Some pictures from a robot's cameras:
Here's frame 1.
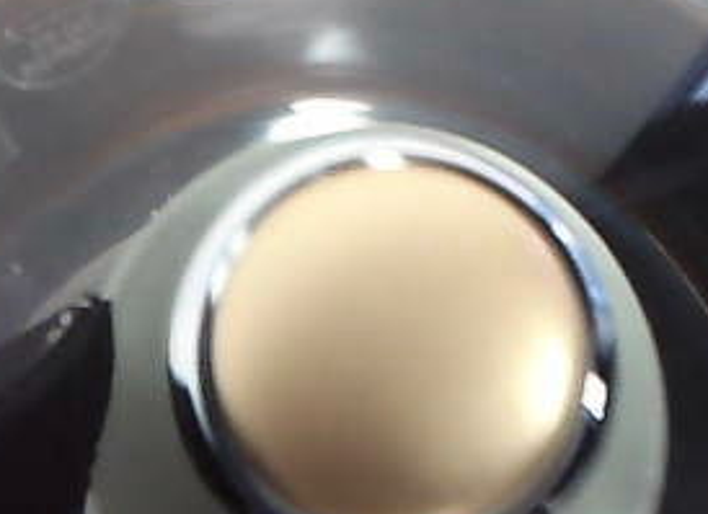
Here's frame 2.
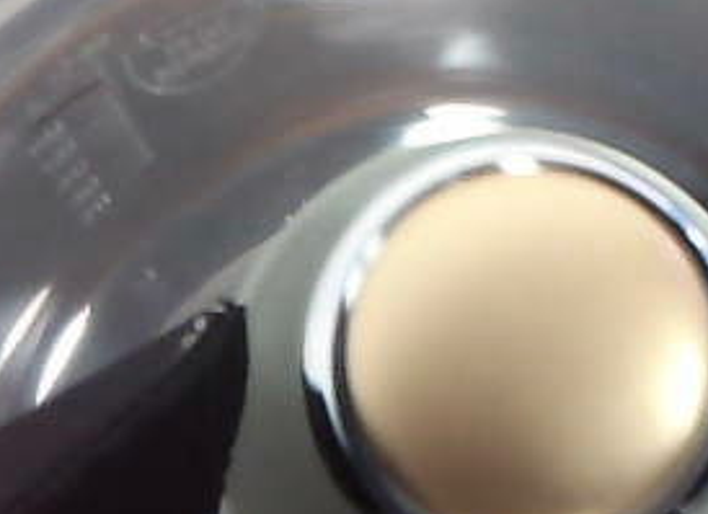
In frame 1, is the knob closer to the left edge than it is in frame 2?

Yes

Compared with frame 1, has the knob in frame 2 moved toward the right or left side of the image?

Right

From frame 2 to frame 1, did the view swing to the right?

Yes

